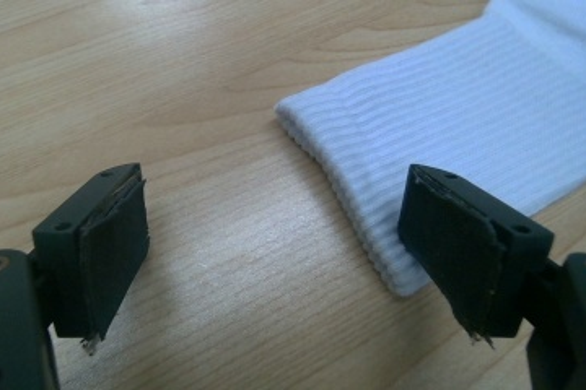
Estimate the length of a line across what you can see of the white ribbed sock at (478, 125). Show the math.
Physical size ≈ 7.0 cm
Opposite edges: (425, 43), (533, 211)
Size in the image = √((533 - 425)² + (211 - 43)²) = 200 px
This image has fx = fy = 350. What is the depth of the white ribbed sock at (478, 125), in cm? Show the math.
Distance from the camera = focal length × physical size / size in the image = 350 × 7.0 / 200 = 12.2 cm
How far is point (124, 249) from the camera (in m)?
0.081
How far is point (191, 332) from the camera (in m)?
0.096
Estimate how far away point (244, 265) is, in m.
0.104
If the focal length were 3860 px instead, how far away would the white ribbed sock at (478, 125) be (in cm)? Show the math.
Distance from the camera = focal length × physical size / size in the image = 3860 × 7.0 / 200 = 135.1 cm
